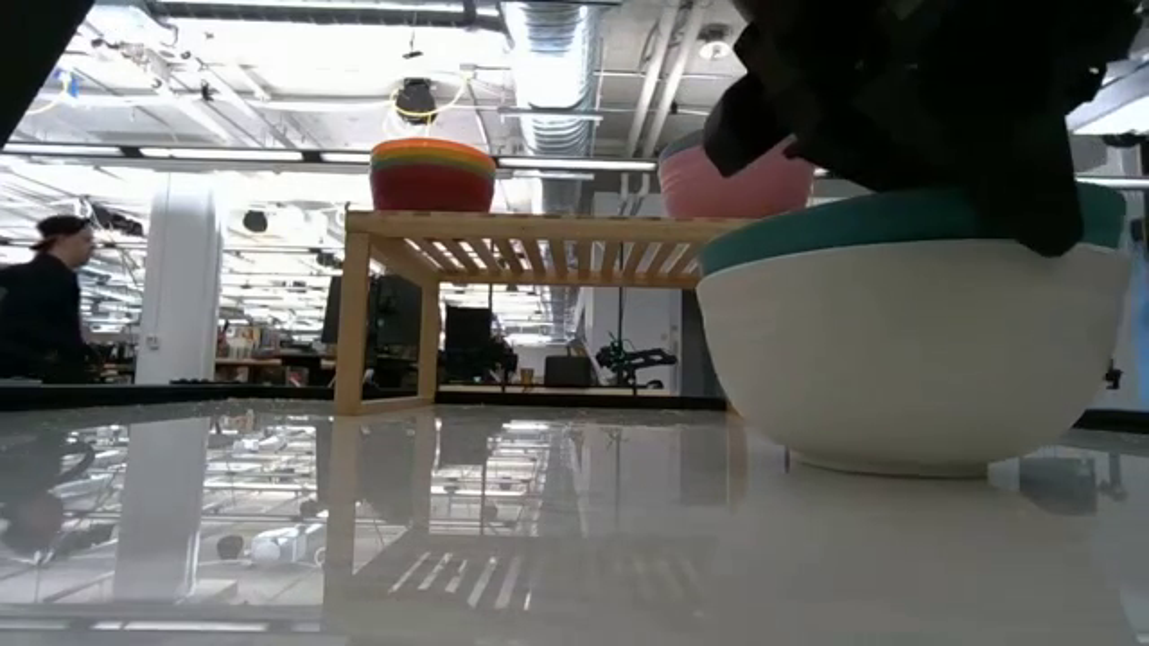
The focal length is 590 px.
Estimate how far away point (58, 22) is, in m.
0.321
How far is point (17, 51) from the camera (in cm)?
32.1
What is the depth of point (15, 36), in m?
0.316
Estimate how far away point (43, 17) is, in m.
0.316
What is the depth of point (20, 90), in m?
0.336
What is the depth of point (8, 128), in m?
0.347
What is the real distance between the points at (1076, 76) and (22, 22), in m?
0.699
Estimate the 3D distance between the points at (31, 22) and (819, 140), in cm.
40.5
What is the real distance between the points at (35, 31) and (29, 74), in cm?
2.7
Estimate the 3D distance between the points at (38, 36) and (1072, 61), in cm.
60.3
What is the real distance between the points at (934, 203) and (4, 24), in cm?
44.7
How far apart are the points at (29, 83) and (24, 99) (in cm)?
1.2
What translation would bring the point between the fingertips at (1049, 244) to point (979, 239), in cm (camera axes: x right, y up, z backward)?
-1.4, 0.3, -0.9
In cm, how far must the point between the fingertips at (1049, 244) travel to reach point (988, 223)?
1.7
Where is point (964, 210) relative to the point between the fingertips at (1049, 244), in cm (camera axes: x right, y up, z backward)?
-2.1, 1.1, -0.4
